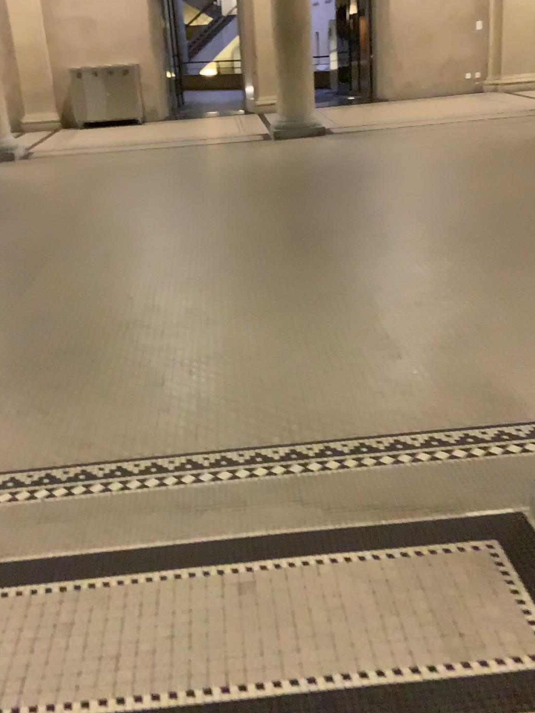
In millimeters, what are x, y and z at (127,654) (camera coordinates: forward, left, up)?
(1930, 338, -722)

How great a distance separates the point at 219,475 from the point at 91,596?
0.67 meters

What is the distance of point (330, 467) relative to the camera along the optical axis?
267 centimetres

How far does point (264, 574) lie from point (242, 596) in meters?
0.10

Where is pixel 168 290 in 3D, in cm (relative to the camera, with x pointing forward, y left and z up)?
(455, 58, 38)

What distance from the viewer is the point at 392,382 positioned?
3232 mm

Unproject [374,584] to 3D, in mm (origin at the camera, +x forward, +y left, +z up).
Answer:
(2112, -281, -602)

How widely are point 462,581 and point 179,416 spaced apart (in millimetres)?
1356

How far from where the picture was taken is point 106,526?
8.01ft

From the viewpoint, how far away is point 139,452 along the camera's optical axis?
112 inches

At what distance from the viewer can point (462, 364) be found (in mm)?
3349

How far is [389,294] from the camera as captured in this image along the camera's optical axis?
4.23 meters

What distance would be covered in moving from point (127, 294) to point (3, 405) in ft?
4.56

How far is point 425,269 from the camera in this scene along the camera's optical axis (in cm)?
459

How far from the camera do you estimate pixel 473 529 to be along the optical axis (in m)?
2.29

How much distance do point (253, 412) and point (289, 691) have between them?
4.55 ft

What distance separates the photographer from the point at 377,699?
5.80ft

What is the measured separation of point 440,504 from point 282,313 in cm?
185
